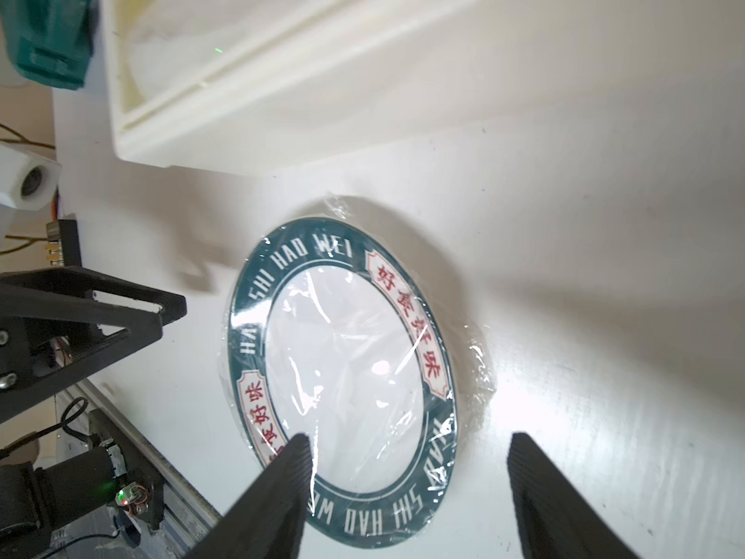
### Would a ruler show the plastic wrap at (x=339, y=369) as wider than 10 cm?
Yes.

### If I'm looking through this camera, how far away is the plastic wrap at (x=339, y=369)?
~184 mm.

